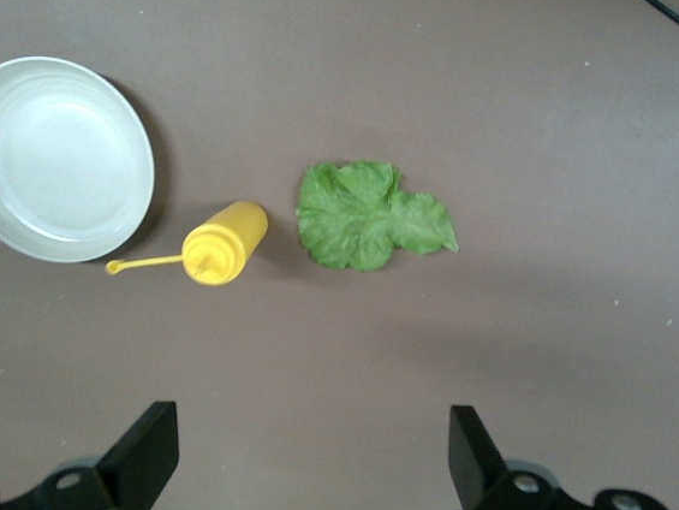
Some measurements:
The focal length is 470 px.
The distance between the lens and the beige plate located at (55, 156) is 47 cm.
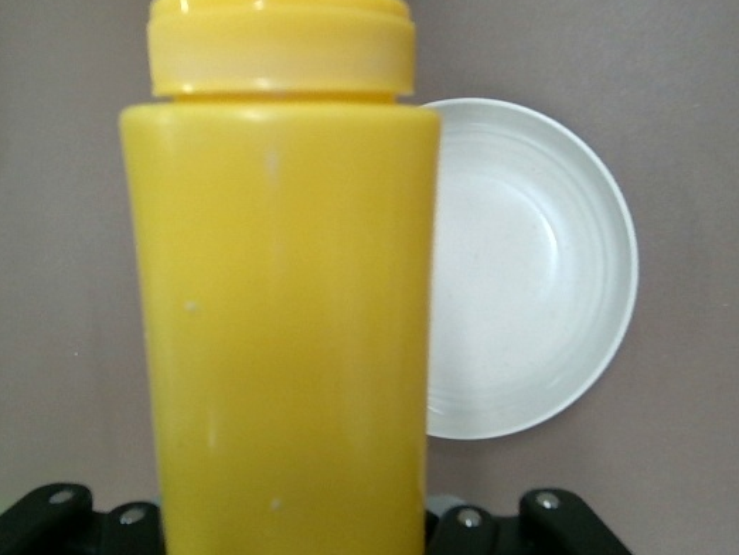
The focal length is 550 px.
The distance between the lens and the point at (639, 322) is 31 cm.
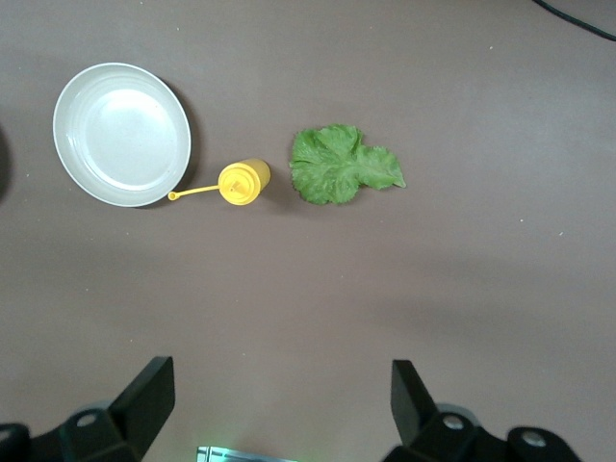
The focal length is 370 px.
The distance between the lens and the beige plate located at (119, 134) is 54 cm.
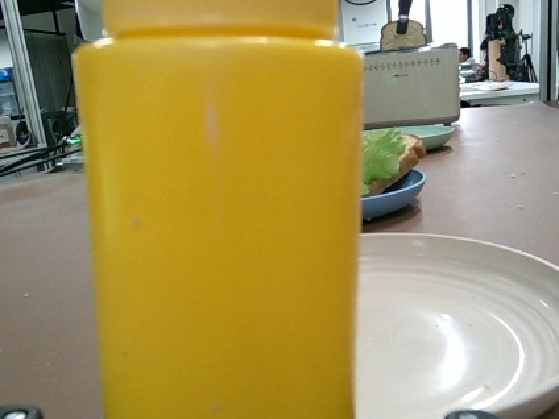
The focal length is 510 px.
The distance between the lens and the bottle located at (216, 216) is 7 cm.
